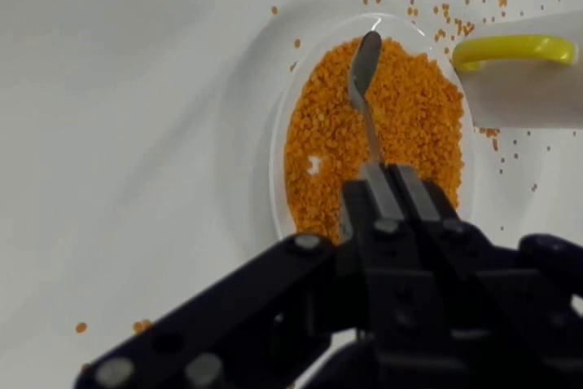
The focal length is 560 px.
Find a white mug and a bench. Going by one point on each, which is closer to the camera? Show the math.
White mug: pixel (534, 93), depth ~ 37.0 cm
Bench: pixel (51, 207), depth ~ 22.9 cm
Comparison: 22.9 < 37.0
Answer: bench
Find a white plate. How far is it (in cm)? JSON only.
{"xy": [278, 167], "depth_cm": 30.3}
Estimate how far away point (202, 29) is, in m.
0.276
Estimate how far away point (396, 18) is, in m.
0.352
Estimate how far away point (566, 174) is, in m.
0.526
